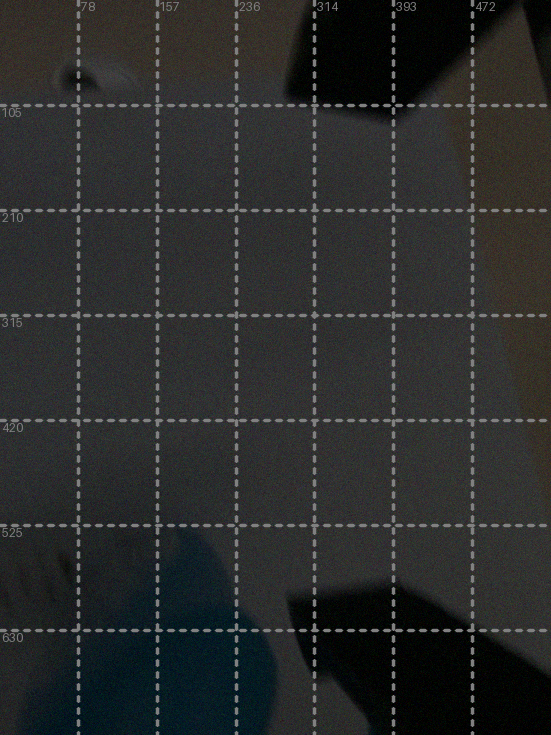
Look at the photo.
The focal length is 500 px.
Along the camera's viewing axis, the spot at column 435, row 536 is 0.321 m out.
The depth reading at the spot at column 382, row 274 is 0.337 m.
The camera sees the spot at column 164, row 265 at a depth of 0.300 m.
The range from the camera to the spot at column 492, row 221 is 0.378 m.
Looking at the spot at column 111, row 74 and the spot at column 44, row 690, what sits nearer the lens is the spot at column 44, row 690.
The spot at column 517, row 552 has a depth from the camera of 0.336 m.
